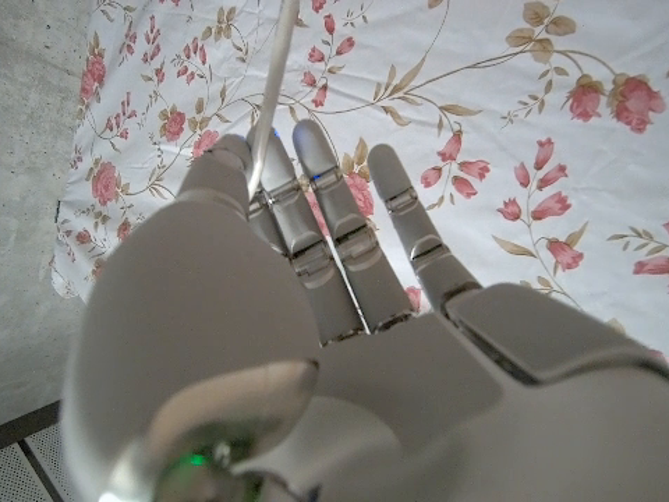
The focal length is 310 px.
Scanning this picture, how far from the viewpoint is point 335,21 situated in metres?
0.37

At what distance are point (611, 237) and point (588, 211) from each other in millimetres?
25

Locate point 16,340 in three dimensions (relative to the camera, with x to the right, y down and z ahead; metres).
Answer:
(-0.932, 0.242, 0.822)

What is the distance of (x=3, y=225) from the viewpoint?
0.68 meters

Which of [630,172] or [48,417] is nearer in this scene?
[630,172]

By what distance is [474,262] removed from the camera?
310 millimetres

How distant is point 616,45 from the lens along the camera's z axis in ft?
0.90

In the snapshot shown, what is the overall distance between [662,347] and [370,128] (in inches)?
11.80

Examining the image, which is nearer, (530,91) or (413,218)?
(413,218)

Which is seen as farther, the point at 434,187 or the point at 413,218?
the point at 434,187

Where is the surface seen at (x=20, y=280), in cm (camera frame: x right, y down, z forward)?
(-84.9, 7.4, 76.3)

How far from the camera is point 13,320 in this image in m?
0.79

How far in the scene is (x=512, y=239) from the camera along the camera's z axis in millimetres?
298

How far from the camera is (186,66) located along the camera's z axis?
0.47m

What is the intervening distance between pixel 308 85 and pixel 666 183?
338 mm

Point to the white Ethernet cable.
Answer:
(269, 96)

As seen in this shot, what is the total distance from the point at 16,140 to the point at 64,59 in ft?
0.65

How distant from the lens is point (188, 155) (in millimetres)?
469
